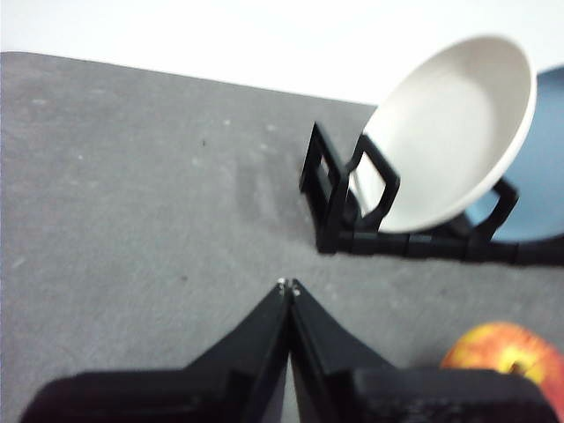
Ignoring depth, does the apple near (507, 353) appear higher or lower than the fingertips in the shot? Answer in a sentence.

In the shot, the apple near (507, 353) appears lower than the fingertips.

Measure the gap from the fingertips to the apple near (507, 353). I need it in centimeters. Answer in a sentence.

The distance from the fingertips to the apple near (507, 353) is 15.1cm.

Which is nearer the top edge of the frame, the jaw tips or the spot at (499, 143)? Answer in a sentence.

The spot at (499, 143) is nearer the top of the frame than the jaw tips.

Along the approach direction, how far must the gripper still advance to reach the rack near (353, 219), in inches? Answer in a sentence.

The forward offset of the rack near (353, 219) from the gripper's fingertips along the gripper's pointing direction is 9.4in.

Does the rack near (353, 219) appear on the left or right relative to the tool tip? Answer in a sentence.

Aligning the TCP with the rack near (353, 219) requires a shift to the right.

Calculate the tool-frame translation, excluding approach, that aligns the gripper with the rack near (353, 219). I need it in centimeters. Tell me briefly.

Go 6.2cm to the right and 6.8cm down.

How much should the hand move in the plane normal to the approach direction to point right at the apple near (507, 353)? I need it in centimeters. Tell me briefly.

You'd move 11.7cm to the right and 7.5cm down.

